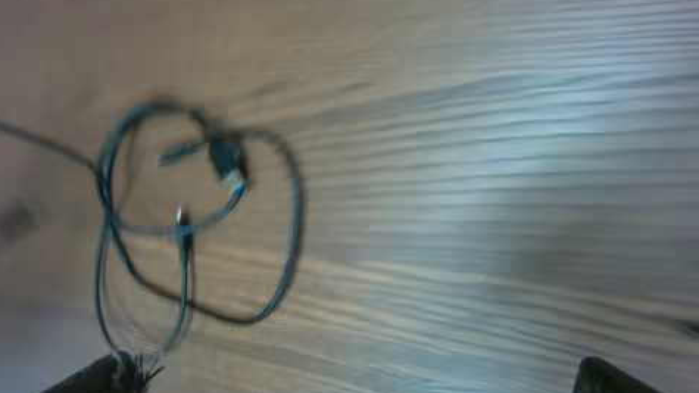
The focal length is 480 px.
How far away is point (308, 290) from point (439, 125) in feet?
0.481

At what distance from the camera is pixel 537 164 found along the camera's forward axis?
0.274 m

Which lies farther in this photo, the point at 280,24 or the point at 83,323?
the point at 83,323

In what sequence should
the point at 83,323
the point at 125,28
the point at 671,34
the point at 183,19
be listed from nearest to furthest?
the point at 671,34 → the point at 183,19 → the point at 125,28 → the point at 83,323

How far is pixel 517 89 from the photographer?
277mm

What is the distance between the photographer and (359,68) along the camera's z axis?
316 mm

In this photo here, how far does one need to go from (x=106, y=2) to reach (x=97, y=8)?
0.011 meters

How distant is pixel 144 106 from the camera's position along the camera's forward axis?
15.51 inches

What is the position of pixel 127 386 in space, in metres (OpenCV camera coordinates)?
(-0.039, 0.033, 0.084)

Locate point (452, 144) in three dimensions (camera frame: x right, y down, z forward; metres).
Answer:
(0.064, -0.032, 0.293)

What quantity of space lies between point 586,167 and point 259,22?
9.42 inches

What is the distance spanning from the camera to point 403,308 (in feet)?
1.022

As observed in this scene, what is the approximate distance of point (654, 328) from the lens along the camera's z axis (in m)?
0.253

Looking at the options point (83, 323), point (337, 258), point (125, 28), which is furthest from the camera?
point (83, 323)

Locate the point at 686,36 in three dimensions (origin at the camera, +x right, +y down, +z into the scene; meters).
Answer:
(0.175, -0.083, 0.241)

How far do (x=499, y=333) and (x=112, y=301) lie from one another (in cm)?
32.7

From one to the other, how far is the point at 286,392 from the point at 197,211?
0.503ft

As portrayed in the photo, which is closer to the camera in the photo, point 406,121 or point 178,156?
point 406,121

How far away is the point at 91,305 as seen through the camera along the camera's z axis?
43.1 cm

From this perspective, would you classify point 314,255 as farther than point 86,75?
No

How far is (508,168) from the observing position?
0.921 ft

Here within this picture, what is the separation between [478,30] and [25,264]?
45.9cm

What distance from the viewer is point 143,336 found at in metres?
0.408
